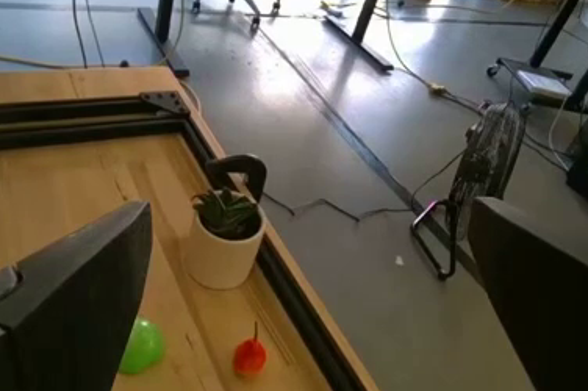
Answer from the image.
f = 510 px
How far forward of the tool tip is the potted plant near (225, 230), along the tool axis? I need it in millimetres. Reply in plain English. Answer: About 346 mm, forward only.
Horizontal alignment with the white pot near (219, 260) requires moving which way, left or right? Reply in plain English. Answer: Left, judging by the image.
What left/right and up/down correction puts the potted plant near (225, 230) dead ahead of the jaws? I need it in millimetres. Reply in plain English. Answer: The offset is 58 mm to the left and 218 mm down.
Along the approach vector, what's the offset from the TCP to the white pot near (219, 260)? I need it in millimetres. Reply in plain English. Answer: Around 334 mm forward.
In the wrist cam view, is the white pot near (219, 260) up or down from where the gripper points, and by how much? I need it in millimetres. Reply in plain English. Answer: 246 mm down.
